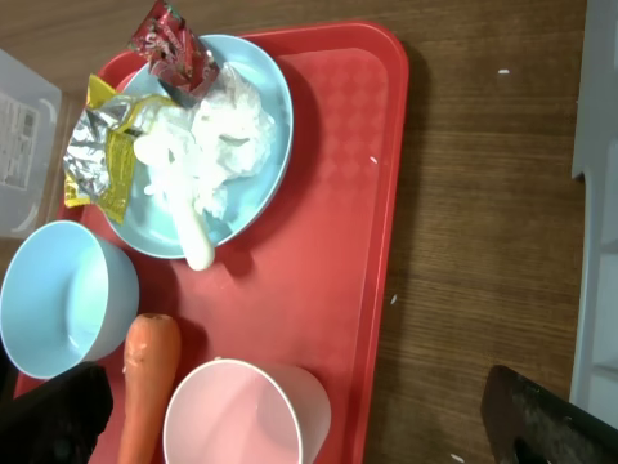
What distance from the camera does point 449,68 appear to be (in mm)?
286

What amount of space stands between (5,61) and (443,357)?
431 millimetres

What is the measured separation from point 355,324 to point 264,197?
0.363ft

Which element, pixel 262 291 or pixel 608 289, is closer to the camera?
pixel 608 289

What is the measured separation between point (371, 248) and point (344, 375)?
8.3cm

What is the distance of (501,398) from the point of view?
0.088m

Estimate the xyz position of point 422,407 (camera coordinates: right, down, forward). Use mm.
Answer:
(68, 105, 251)

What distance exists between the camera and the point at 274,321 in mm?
291

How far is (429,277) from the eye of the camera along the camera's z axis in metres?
0.264

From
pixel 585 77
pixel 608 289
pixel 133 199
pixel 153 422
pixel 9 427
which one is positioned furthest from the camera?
pixel 133 199

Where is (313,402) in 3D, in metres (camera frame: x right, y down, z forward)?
(0.002, 0.098, 0.240)

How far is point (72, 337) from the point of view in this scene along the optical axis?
346mm

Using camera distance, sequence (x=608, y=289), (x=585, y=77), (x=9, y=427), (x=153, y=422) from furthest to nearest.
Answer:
(x=153, y=422), (x=585, y=77), (x=608, y=289), (x=9, y=427)

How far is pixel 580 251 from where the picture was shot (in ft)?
0.785

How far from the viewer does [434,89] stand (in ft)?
0.943

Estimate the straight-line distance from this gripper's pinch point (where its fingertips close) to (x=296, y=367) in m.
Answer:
0.188

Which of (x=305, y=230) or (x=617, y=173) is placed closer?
(x=617, y=173)

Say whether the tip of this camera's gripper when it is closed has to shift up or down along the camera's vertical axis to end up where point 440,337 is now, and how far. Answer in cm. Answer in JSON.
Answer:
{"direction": "down", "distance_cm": 2.9}

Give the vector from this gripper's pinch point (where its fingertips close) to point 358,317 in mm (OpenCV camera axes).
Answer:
(36, 21, 176)

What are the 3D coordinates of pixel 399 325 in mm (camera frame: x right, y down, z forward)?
(57, 58, 264)

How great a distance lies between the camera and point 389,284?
0.271 meters

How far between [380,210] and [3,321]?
0.304m

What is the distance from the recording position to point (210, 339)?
305mm

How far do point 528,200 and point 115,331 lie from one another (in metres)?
0.296

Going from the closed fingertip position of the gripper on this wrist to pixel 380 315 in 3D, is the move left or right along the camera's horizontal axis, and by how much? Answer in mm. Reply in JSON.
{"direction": "right", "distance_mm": 49}

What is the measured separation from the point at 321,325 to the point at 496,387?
0.633ft

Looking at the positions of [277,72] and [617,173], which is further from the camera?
[277,72]
